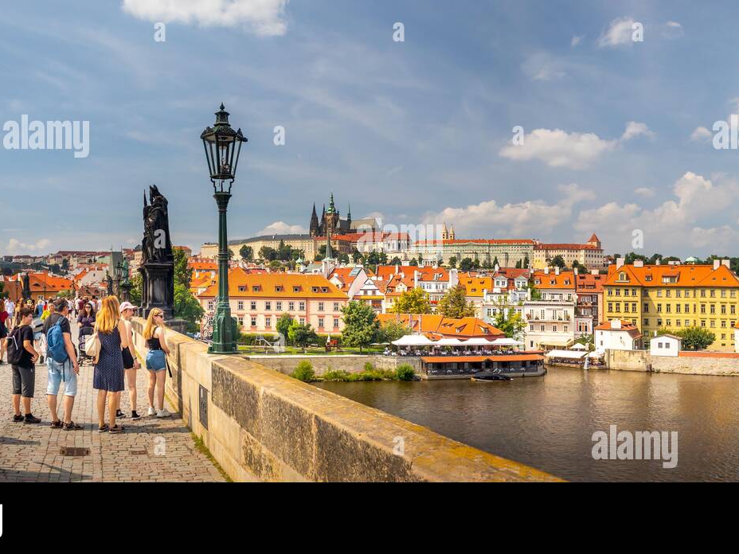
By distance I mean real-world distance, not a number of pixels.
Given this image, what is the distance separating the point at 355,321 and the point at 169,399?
2053 inches

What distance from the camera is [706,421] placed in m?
38.0

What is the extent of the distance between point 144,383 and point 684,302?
77.3 metres

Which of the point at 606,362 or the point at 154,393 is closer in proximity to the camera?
the point at 154,393

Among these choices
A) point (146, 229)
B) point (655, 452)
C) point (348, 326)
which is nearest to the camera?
point (146, 229)

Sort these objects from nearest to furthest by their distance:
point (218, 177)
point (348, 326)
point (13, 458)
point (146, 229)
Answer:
point (13, 458) < point (218, 177) < point (146, 229) < point (348, 326)

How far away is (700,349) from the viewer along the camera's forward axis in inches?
2802

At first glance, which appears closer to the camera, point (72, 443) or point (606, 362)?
point (72, 443)

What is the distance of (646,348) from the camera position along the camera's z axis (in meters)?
74.8

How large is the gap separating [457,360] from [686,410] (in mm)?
19577

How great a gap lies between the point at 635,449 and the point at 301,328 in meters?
39.3

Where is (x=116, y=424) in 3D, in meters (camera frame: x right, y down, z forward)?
(-2.84, 1.66, 7.77)

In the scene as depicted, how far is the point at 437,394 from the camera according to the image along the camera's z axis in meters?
47.0

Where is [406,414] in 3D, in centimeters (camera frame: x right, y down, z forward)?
(215, 791, 3900)

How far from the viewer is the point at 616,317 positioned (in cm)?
7864

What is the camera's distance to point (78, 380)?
1211 centimetres

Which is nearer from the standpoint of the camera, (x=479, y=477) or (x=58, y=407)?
(x=479, y=477)

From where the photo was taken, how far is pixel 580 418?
37784mm

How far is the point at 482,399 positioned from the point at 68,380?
39693 millimetres

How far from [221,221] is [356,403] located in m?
4.54

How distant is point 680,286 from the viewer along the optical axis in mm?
77325

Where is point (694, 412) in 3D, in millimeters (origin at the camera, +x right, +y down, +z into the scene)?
(19805, 8289, 40555)

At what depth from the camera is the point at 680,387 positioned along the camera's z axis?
51376 mm
